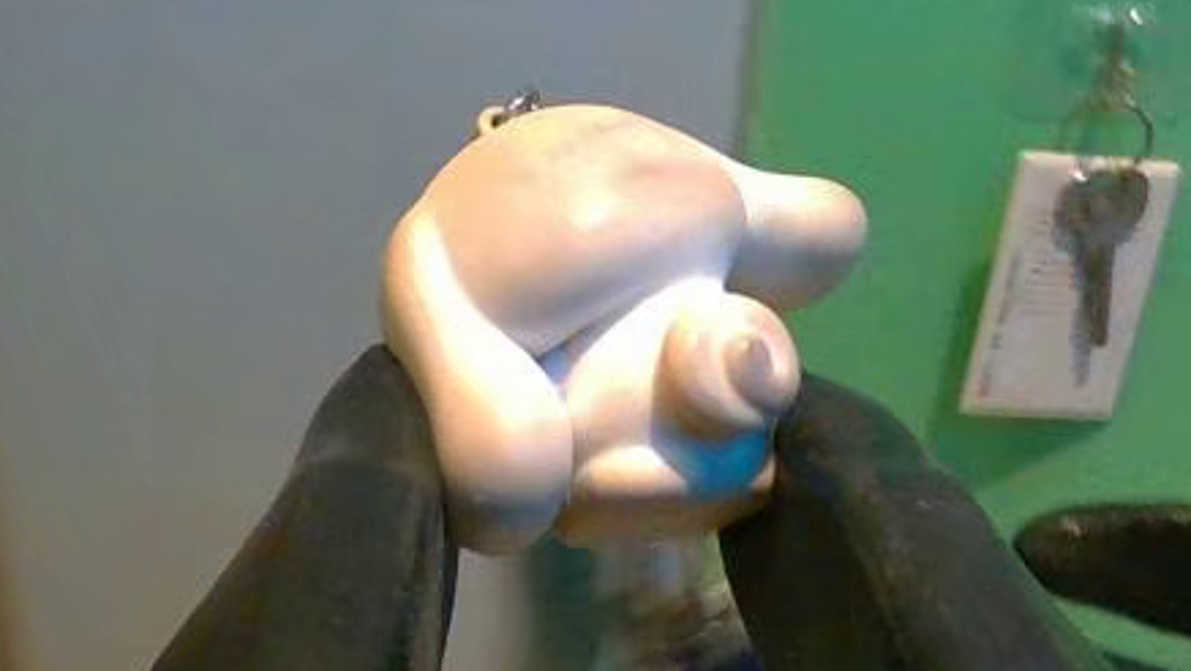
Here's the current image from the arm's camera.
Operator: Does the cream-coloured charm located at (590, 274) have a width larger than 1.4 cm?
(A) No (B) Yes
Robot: B
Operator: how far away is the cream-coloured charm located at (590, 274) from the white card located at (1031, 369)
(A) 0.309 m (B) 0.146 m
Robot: A
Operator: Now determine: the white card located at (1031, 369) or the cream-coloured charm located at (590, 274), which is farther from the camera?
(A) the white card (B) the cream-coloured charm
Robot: A
